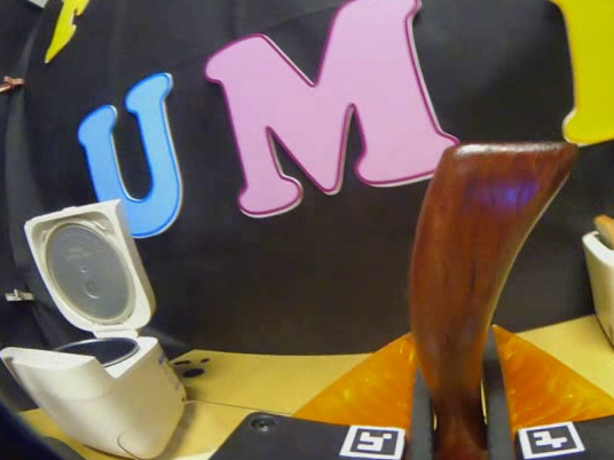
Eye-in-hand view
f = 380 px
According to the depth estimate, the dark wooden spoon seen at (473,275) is 6.7 cm from the camera.
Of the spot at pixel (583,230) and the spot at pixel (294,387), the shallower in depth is the spot at pixel (583,230).
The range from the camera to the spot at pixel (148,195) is 67.9 cm.
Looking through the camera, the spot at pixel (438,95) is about 44.3 cm away.
